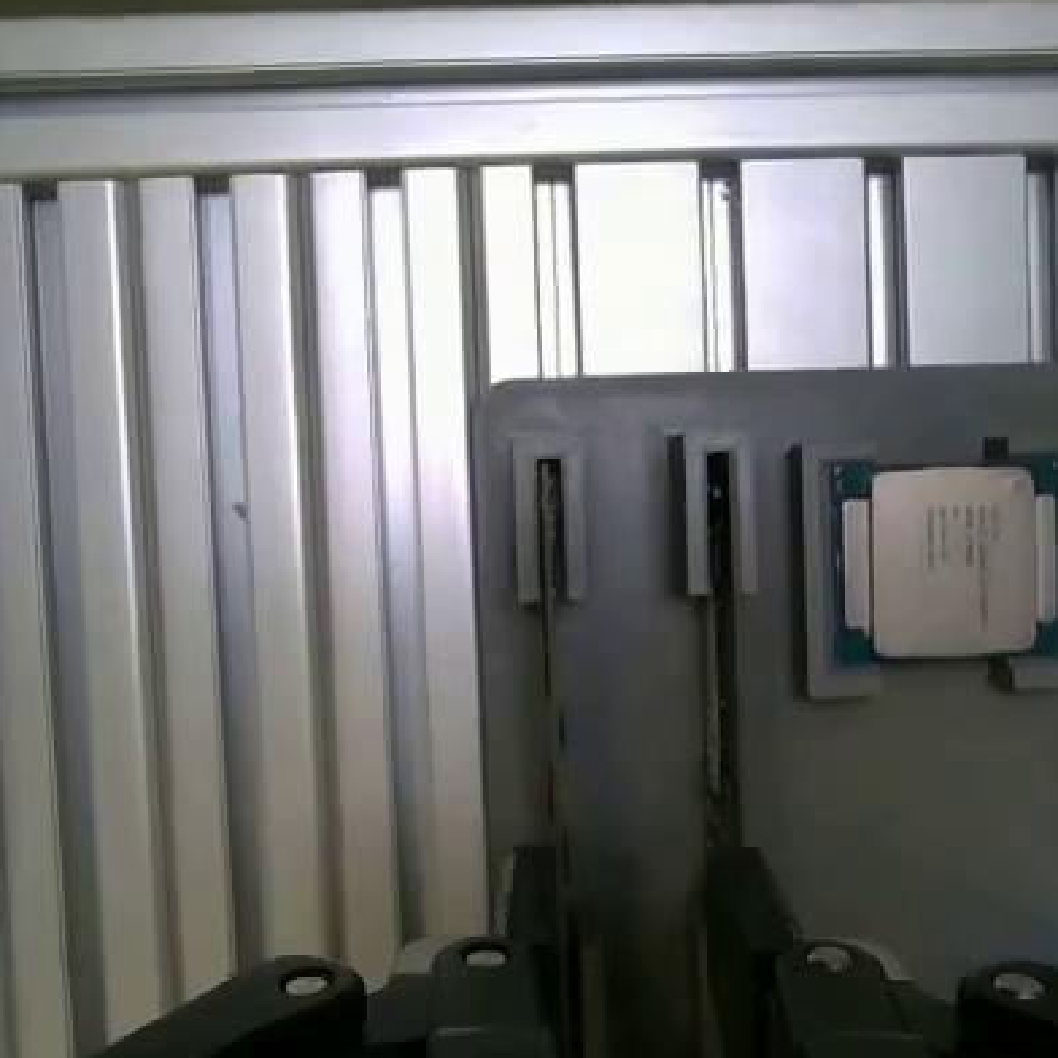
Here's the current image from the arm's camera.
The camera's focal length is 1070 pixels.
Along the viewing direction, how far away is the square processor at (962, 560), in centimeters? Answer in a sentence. From where the picture was taken, the square processor at (962, 560) is about 23.7 centimeters away.
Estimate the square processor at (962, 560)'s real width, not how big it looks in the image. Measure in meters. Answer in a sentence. The true width of the square processor at (962, 560) is 0.041 meters.
